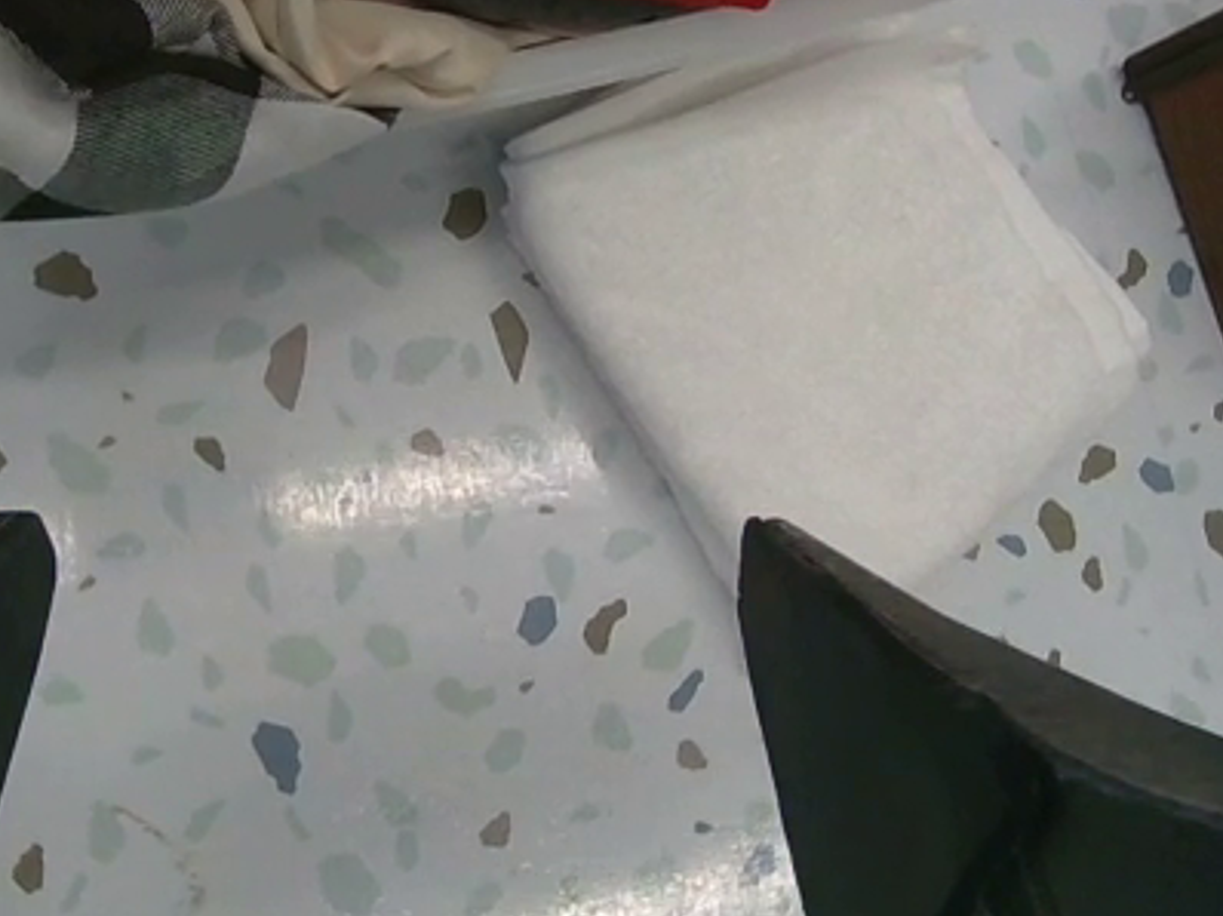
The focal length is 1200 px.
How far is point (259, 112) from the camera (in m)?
0.248
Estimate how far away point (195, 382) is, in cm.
37.2
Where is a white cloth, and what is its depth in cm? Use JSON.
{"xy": [821, 293], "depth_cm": 39.1}
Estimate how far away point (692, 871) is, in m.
0.371
